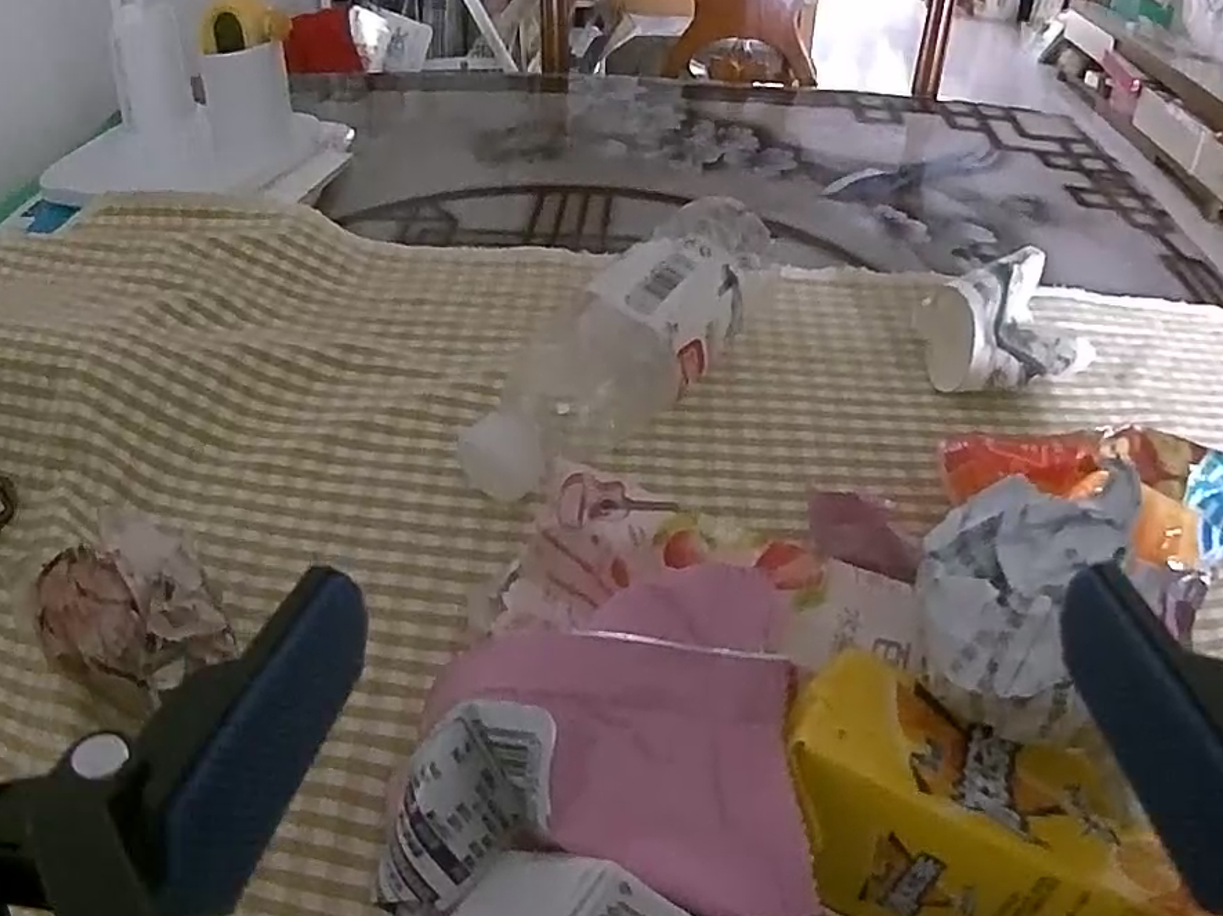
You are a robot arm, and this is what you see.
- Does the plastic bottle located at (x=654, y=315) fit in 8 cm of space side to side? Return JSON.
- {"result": true}
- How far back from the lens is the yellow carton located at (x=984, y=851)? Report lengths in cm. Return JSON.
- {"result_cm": 14.9}
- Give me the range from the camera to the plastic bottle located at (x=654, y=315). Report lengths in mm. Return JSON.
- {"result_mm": 342}
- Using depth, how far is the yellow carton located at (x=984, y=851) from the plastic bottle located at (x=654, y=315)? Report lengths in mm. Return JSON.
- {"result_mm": 240}
